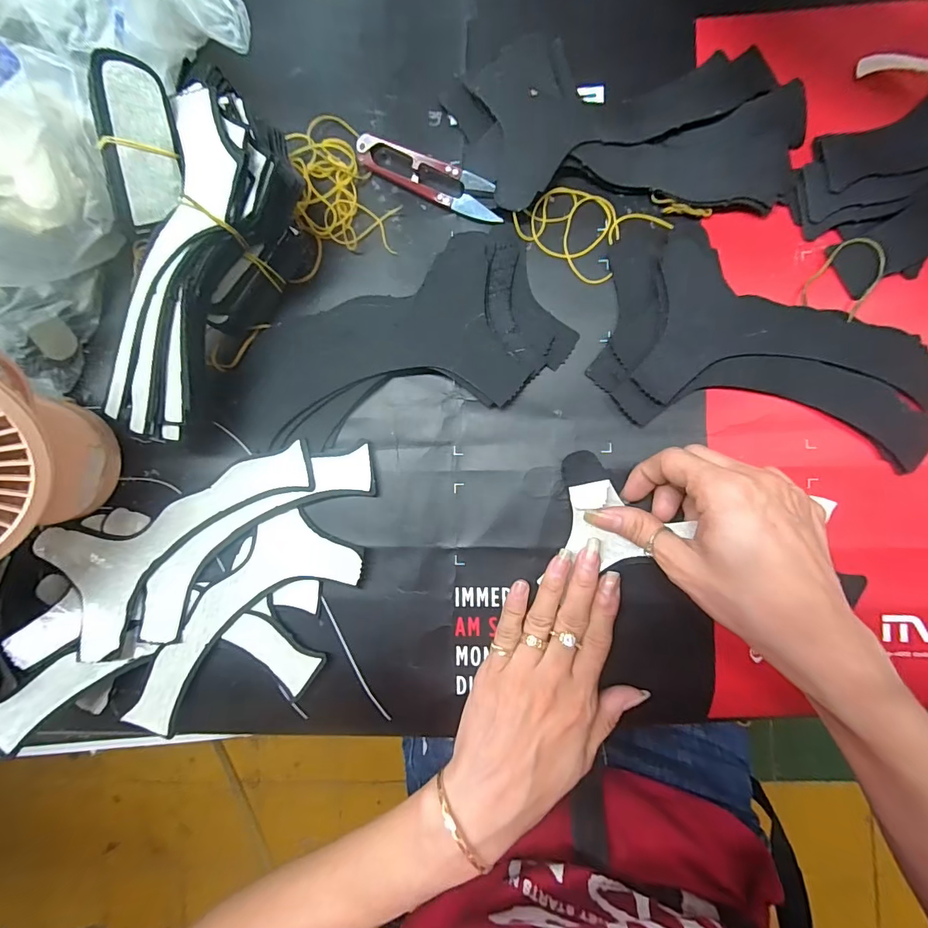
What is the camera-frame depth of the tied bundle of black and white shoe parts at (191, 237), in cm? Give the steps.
Edges: (137, 60), (154, 442)
True size parallel to the image plane ≈ 22.3 cm
Size in pixels = sqrt((154 - 137)^2 + (442 - 60)^2) = 382 px
Focal length ≈ 440 px
Depth = focal length * true size / size in pixels = 440 * 22.3 / 382 = 25.7 cm
